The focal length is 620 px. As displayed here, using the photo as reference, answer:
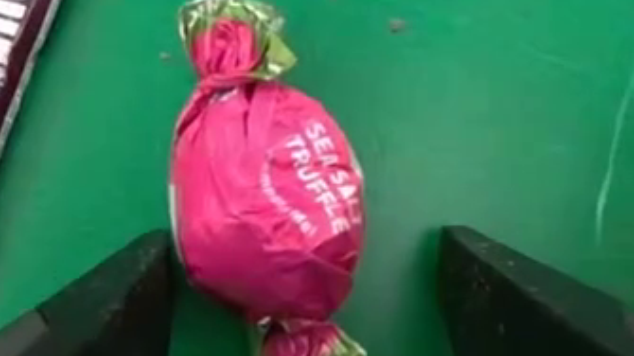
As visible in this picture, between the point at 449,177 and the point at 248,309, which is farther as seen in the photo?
the point at 449,177

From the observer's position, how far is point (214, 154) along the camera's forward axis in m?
0.09

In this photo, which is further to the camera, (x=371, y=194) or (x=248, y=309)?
(x=371, y=194)

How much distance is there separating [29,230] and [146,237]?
0.02 meters

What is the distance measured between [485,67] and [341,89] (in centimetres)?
2.7

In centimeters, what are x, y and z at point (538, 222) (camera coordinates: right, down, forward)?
(3.9, 0.8, 11.4)

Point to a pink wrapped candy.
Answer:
(265,224)

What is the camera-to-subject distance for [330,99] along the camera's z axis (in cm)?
11.4

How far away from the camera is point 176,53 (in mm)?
112

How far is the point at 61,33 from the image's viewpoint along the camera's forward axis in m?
0.11

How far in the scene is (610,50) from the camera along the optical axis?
119mm

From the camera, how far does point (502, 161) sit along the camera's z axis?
0.377ft

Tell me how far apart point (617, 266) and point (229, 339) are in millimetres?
69

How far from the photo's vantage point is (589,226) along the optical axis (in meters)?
0.12

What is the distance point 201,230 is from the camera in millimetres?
86

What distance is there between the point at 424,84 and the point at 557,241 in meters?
0.04

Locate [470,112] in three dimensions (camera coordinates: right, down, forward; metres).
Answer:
(0.027, -0.012, 0.115)
